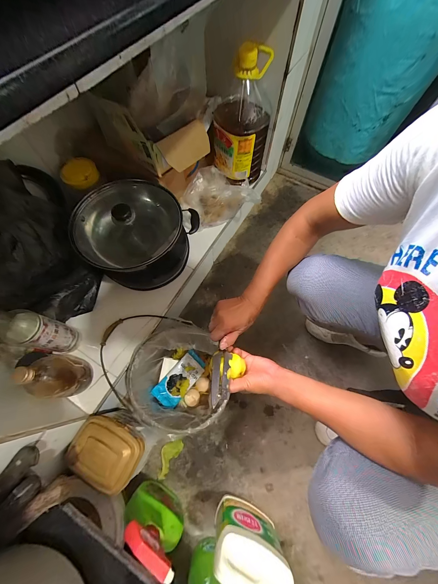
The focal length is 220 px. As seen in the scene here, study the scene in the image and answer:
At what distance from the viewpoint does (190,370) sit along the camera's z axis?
0.628m

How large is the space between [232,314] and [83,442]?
409 mm

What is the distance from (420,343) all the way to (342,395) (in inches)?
6.58

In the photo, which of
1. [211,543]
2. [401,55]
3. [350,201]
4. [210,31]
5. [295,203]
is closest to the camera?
[350,201]

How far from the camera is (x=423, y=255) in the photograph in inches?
8.61

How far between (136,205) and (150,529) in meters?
0.687

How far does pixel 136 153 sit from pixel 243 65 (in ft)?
1.028

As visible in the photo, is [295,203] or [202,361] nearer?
[202,361]

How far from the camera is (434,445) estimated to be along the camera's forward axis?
0.262 meters

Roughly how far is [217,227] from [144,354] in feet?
1.469

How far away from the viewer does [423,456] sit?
26.1cm

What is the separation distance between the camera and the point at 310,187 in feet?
3.022

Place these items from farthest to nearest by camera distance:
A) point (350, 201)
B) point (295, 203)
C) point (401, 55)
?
1. point (295, 203)
2. point (401, 55)
3. point (350, 201)

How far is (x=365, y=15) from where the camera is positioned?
1.748 ft

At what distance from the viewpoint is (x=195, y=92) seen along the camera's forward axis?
0.425 metres

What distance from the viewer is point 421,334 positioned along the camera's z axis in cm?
22.3

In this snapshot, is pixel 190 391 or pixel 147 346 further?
pixel 190 391

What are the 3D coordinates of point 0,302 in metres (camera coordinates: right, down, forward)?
(-0.453, 0.022, 0.452)

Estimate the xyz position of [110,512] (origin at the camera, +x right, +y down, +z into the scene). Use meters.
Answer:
(-0.233, 0.473, 0.467)

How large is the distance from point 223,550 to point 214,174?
2.898ft

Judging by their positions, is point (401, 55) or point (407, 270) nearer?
point (407, 270)

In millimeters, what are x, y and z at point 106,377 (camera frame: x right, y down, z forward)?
(-283, 215, 545)

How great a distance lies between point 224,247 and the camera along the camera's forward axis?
0.825 meters
